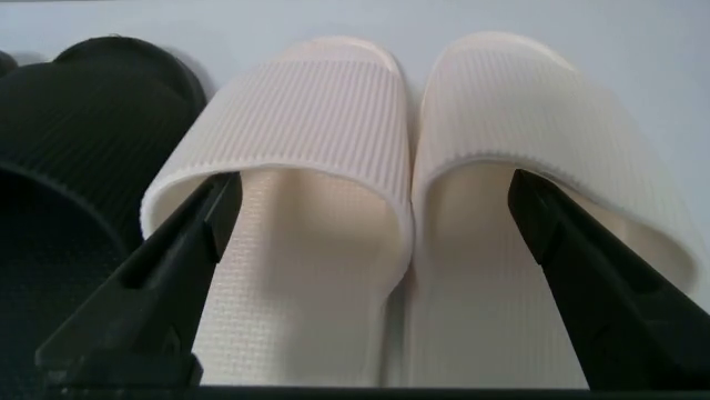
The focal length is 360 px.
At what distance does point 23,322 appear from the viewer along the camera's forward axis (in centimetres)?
14.7

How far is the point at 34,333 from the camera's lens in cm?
14.6

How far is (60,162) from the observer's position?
0.13 metres

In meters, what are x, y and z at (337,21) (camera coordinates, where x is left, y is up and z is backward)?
(0.011, 0.120, -0.247)

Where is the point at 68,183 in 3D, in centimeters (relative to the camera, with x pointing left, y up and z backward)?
(10.4, 0.5, -13.1)

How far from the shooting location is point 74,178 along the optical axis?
0.436 ft

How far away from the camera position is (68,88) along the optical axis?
6.47 inches

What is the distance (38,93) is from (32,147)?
37 millimetres

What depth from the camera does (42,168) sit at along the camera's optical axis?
131mm

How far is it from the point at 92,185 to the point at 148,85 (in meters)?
0.08

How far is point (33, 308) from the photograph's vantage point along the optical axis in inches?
5.87

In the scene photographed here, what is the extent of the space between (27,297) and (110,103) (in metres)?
0.09

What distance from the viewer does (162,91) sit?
0.19 meters

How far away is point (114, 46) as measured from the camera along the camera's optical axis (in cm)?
21.7

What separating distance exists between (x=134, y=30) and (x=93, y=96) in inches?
4.59

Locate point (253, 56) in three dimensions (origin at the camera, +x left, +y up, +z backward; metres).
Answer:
(0.066, 0.094, -0.239)
